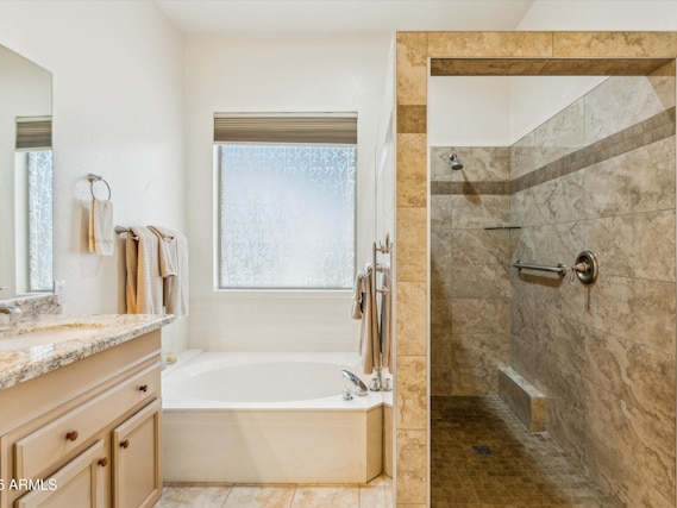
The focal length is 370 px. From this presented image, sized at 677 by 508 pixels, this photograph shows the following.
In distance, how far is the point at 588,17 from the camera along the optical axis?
1688 millimetres

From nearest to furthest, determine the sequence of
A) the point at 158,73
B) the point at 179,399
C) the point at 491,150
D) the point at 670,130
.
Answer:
the point at 670,130, the point at 491,150, the point at 179,399, the point at 158,73

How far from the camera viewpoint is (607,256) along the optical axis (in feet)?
4.75

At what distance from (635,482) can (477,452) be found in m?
0.56

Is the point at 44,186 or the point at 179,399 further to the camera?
the point at 179,399

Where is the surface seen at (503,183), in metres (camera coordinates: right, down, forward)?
(0.71, -0.30, 1.58)

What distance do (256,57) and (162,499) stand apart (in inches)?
113

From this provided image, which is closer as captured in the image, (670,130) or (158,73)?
(670,130)

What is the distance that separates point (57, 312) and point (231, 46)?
7.24ft

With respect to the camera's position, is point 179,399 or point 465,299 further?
point 179,399

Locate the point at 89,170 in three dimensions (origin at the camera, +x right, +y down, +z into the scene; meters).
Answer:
(-1.25, -0.42, 1.93)

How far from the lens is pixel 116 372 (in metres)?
1.33

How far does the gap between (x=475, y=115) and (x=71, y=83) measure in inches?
73.2

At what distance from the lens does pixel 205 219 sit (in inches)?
115

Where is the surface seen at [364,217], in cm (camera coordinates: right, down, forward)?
(20, -28, 283)

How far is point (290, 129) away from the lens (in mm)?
2881

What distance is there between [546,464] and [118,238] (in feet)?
7.92

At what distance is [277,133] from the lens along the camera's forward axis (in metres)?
2.89

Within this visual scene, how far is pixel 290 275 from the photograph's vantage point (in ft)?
9.69

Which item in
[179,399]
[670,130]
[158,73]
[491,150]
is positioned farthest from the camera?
[158,73]

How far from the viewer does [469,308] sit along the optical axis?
1.58m

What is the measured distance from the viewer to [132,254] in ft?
7.16

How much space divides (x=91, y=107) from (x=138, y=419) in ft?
5.03
